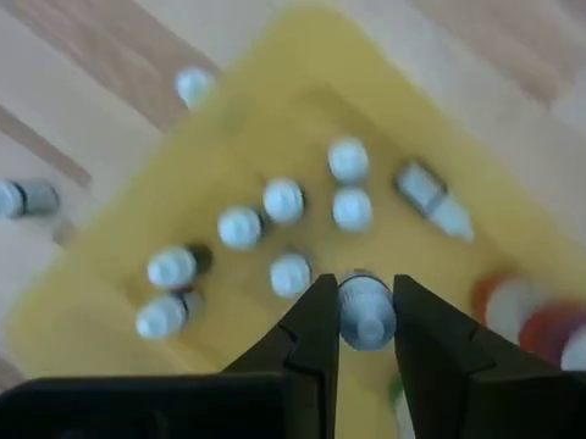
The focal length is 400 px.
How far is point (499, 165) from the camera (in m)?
0.209
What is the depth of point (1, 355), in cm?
22.8
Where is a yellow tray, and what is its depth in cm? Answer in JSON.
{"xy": [315, 90], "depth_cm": 21.0}
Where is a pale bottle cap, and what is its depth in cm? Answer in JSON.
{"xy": [282, 199], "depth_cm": 17.2}
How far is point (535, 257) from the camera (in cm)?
21.1
